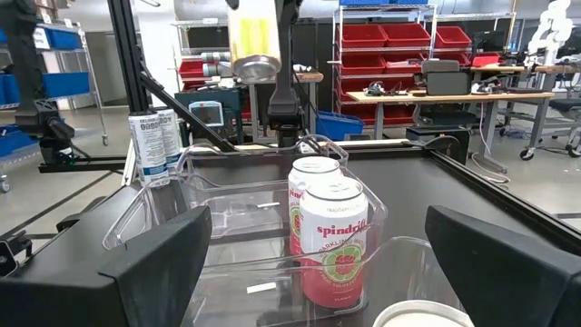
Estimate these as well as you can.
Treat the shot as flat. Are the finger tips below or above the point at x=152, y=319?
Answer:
Above.
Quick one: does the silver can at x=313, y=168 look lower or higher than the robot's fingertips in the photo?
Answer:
Higher.
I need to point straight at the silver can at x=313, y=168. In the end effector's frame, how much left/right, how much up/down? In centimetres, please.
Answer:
Right 1.4 centimetres, down 6.2 centimetres.
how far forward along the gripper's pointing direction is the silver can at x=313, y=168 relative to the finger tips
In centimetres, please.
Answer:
21.0 centimetres.
